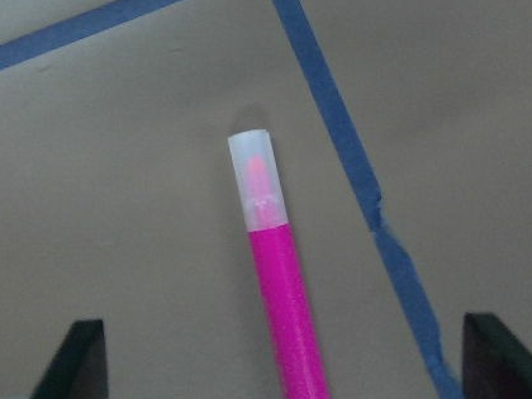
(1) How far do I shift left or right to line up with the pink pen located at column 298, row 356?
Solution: Right: 0.9 centimeters
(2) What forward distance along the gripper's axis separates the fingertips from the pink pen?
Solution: 4.0 centimeters
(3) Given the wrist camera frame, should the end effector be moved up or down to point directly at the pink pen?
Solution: Down
